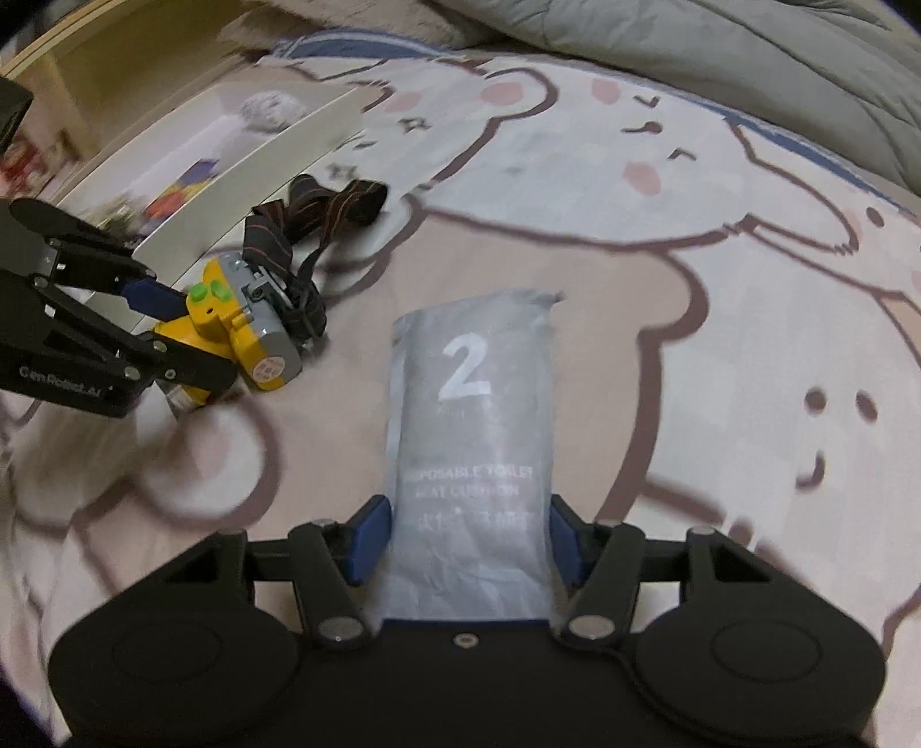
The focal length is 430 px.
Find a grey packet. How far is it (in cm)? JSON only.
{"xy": [469, 438], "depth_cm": 13.7}
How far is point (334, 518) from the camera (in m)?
0.168
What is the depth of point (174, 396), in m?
0.186
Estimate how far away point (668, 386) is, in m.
0.189
